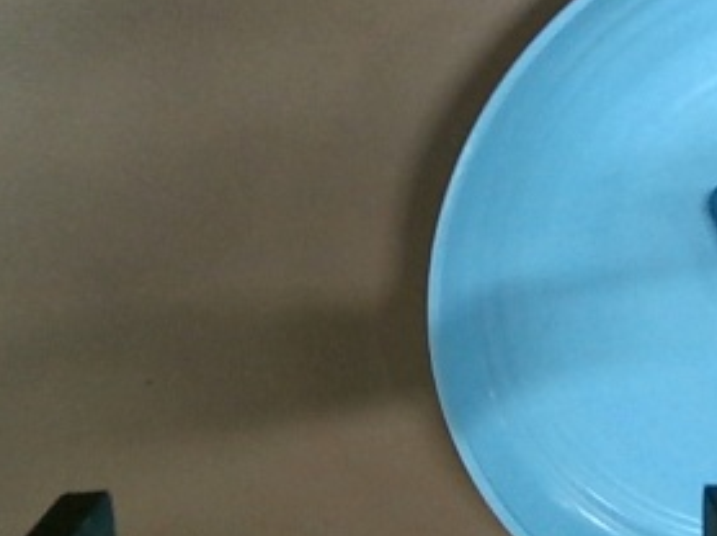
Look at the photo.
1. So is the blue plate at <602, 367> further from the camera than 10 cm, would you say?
yes
